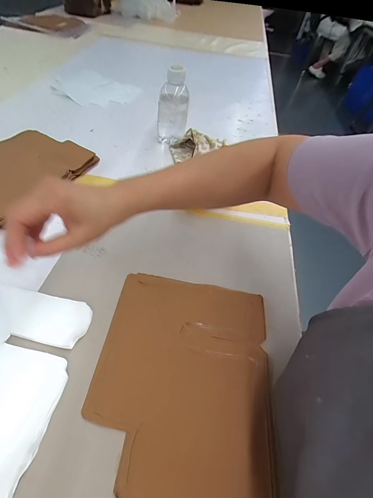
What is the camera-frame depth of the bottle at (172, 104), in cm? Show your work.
Edges: (177, 65), (169, 145)
Actual size parallel to the image plane ≈ 18.8 cm
Size in pixels = √((177 − 169)² + (145 − 65)²) = 80 px
Focal length ≈ 260 px
Distance from the camera = focal length × actual size / size in pixels = 260 × 18.8 / 80 = 61.1 cm
